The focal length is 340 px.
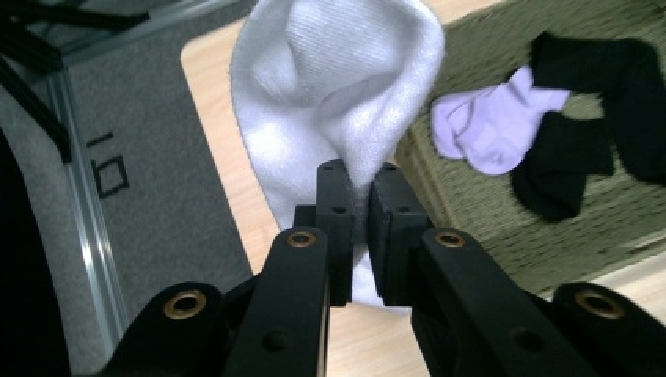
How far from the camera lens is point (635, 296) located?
38.8 cm

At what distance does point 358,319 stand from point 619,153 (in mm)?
367

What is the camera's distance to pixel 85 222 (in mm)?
1134

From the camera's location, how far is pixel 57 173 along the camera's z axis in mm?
1170

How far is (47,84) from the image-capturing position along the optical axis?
122.9cm

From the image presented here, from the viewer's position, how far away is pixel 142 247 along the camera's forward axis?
1.11m

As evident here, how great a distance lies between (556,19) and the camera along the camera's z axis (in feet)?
1.34

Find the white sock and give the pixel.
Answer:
(338,95)

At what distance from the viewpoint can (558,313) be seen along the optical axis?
0.06 meters

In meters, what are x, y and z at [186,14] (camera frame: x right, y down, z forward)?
(-0.534, -0.632, 1.229)

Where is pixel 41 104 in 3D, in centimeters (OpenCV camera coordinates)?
(-95.3, -27.6, 110.5)

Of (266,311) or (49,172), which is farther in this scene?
(49,172)

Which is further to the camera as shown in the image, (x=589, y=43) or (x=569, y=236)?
(x=589, y=43)

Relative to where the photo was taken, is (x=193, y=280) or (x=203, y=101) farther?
(x=193, y=280)

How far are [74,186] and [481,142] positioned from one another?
130.3 cm

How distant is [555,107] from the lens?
411 millimetres

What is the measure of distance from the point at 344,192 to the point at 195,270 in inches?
43.95

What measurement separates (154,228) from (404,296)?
3.931ft
